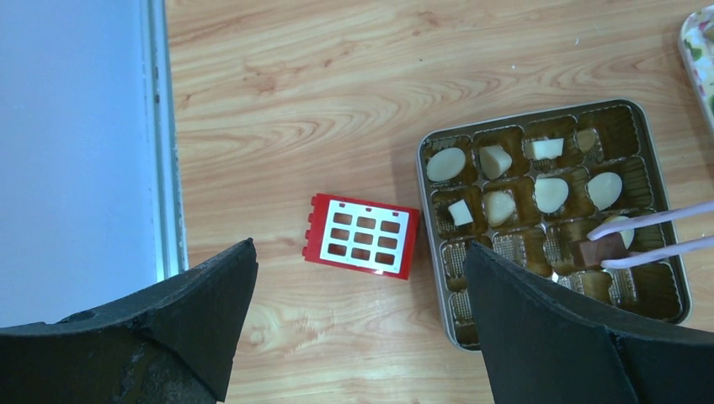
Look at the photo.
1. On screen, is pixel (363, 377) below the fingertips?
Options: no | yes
yes
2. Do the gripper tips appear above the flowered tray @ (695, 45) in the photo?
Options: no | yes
no
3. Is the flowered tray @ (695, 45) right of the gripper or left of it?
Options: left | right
right
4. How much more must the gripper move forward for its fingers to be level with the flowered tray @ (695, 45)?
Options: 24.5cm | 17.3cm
24.5cm
